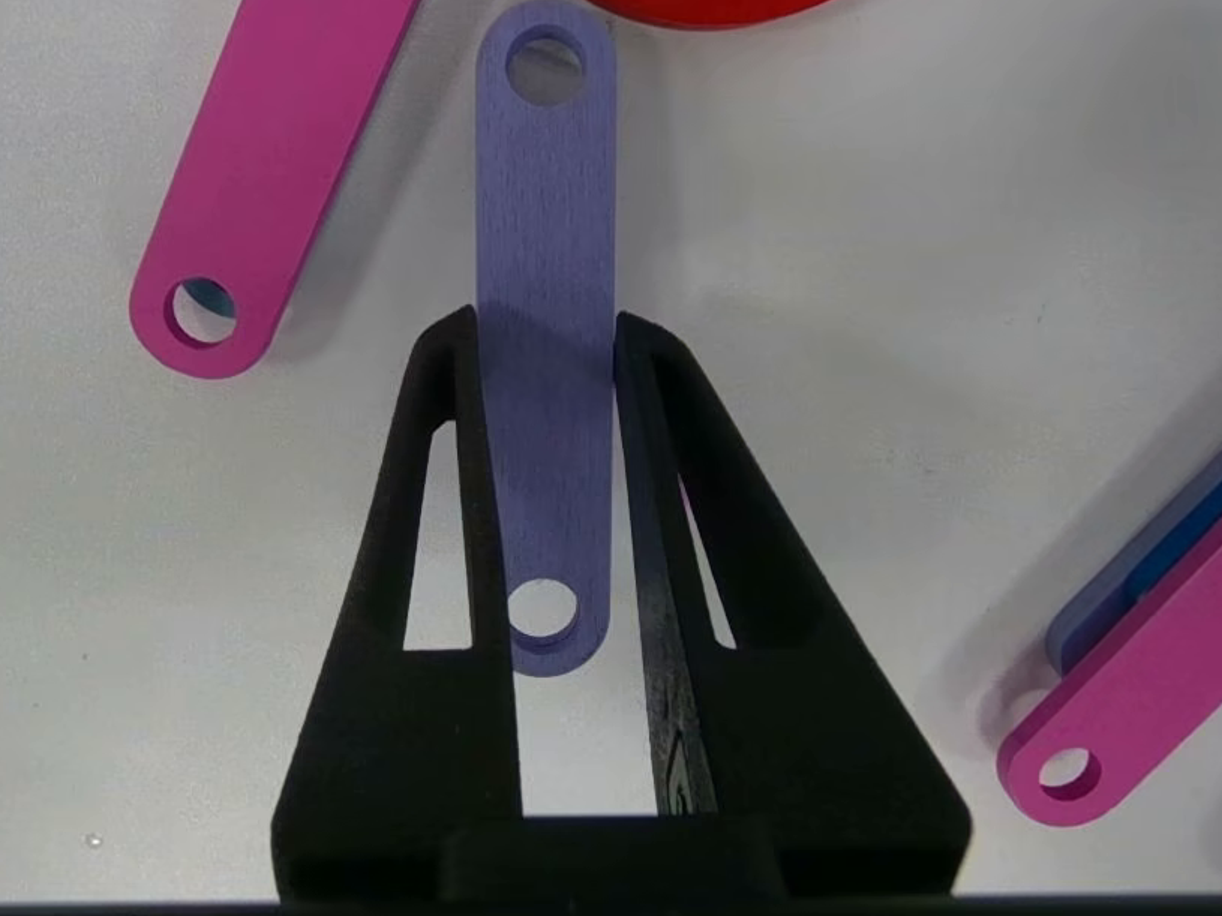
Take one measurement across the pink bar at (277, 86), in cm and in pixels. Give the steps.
Real span: about 2.0 cm
Edges: (218, 61), (364, 125)
Span in pixels = sqrt((364 - 218)^2 + (125 - 61)^2) = 159 px
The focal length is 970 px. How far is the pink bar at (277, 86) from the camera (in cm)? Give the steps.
Depth = focal length * real span / span in pixels = 970 * 2.0 / 159 = 12.2 cm
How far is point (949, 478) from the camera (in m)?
0.148
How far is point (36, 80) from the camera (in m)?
0.132
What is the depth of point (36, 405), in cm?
14.4
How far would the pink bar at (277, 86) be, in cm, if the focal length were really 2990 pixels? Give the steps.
Depth = focal length * real span / span in pixels = 2990 * 2.0 / 159 = 37.6 cm
